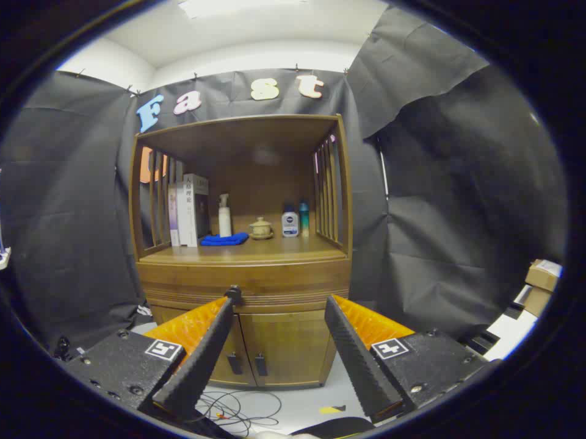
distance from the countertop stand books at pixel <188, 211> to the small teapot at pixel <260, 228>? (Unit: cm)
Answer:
28.9
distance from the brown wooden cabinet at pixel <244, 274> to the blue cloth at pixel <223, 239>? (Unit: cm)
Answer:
29.2
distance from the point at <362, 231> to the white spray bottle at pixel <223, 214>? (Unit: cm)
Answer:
78.8
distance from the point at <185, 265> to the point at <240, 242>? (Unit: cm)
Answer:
28.2
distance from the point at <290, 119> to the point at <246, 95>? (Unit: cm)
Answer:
89.6
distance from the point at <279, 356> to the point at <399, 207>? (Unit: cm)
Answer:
97.9
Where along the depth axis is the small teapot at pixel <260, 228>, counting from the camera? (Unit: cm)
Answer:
76.2
